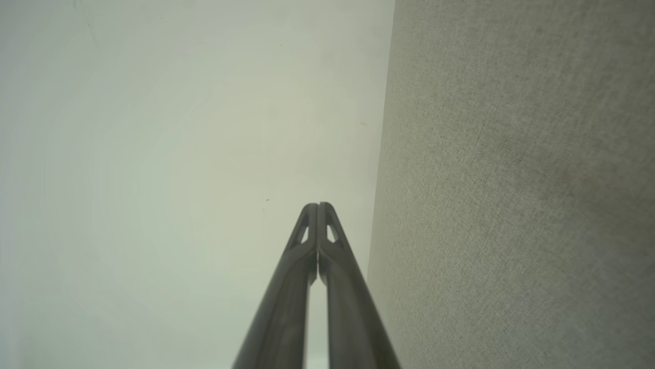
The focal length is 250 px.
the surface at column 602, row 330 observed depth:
104 mm
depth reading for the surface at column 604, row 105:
99 mm
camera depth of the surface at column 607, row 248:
102 mm
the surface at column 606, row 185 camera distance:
101 mm
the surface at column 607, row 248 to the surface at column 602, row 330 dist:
38 mm
